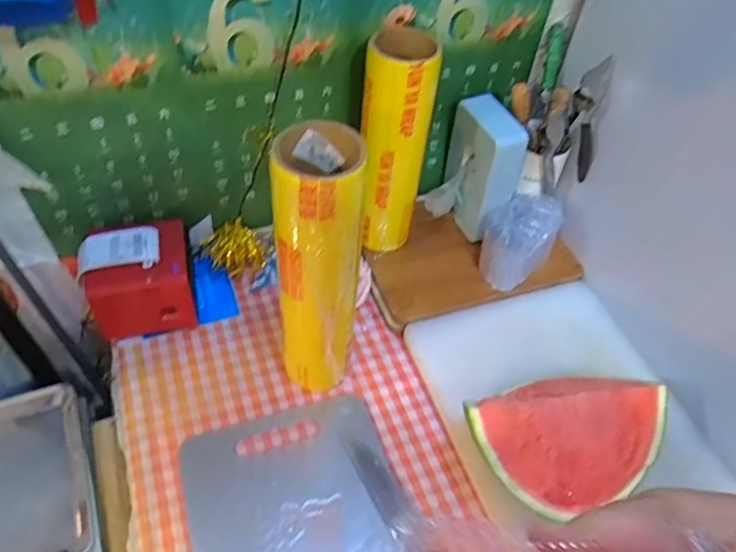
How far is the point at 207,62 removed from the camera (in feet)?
2.30

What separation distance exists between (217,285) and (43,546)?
40.3 centimetres

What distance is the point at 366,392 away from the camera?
778 mm

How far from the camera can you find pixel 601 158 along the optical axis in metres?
0.85

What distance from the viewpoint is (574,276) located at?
92.1 cm

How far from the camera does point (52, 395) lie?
2.595 ft

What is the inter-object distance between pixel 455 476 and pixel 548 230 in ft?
1.22

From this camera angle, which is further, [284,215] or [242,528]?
[242,528]

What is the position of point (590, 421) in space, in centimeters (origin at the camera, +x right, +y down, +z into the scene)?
(23.7, 15.6, 62.2)

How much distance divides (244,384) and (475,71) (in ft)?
1.81

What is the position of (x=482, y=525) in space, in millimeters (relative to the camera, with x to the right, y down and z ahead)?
(132, 288, 674)

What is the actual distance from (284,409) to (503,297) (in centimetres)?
35.1

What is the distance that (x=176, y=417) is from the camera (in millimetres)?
747

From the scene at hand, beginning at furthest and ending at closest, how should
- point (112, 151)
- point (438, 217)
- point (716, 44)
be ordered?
1. point (438, 217)
2. point (112, 151)
3. point (716, 44)

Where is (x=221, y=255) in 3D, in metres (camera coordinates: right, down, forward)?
(-0.213, -0.030, 0.849)

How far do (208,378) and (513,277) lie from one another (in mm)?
451

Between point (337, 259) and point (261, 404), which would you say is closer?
point (337, 259)

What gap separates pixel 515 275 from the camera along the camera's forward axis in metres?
0.84

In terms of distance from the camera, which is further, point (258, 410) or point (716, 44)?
point (258, 410)

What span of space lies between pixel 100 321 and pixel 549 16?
749 mm

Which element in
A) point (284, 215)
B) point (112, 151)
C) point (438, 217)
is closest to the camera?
point (284, 215)

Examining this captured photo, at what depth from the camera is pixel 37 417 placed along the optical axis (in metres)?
0.78

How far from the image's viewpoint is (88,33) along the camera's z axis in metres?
0.63
